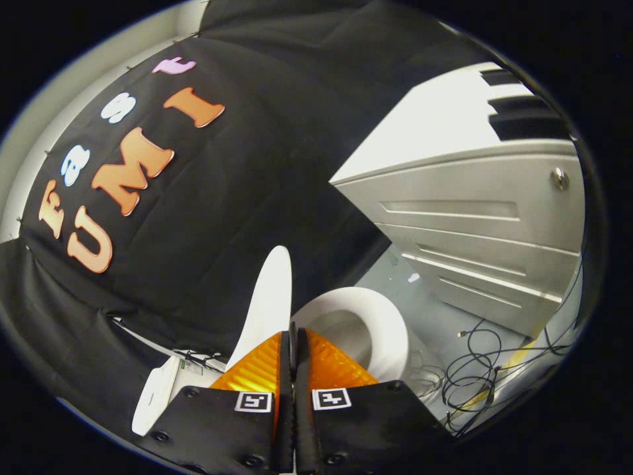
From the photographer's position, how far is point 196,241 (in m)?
0.908

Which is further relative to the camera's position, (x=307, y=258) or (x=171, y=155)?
(x=307, y=258)

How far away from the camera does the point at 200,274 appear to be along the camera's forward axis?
3.124ft

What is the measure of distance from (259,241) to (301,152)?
0.539 meters

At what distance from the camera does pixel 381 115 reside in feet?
3.411

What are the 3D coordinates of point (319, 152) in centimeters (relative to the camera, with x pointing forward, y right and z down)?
(100.1, 2.4, -48.7)

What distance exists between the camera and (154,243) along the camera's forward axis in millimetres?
827

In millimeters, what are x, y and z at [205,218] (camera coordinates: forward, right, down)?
(895, -506, -108)

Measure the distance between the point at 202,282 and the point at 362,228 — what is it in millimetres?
931

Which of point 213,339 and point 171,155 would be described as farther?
point 213,339

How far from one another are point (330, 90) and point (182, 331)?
1.826m

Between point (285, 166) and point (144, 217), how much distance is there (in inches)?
29.08

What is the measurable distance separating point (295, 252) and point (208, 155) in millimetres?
700

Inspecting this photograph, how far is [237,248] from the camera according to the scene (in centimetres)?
98.7

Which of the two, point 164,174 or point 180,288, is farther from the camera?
point 180,288

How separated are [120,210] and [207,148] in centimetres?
55.5

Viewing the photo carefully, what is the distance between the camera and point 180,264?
90.2 cm

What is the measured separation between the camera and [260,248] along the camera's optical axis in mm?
1029

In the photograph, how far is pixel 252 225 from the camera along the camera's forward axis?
985 millimetres

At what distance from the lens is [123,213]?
2.384 feet

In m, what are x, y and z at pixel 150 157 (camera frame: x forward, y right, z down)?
(0.721, -0.755, -0.448)
